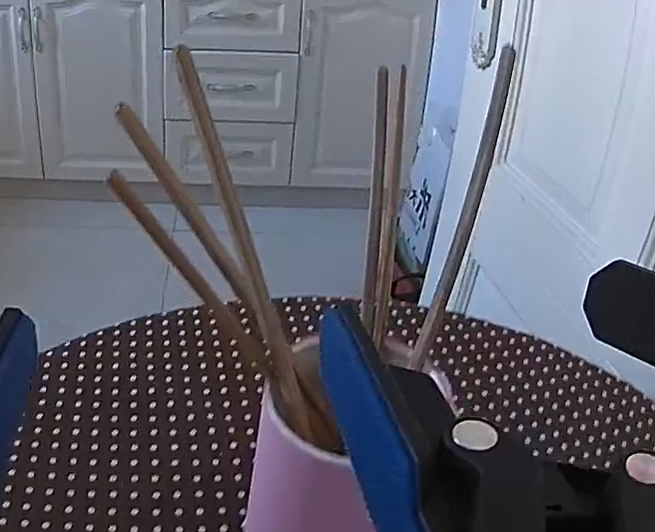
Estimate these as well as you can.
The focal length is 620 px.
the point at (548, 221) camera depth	70.2cm.
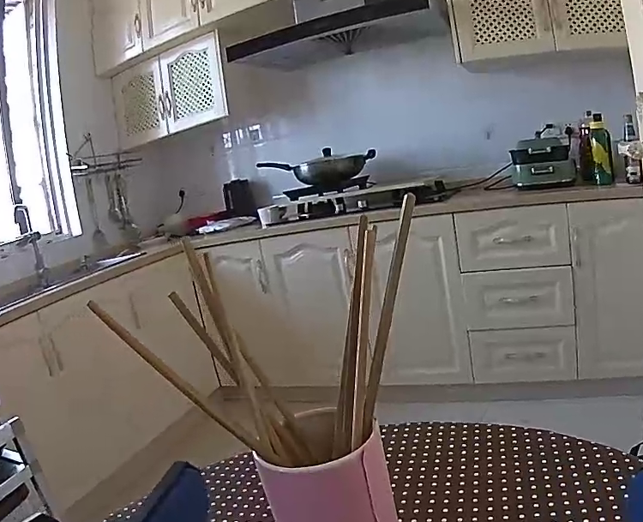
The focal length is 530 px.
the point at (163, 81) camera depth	234.7cm.
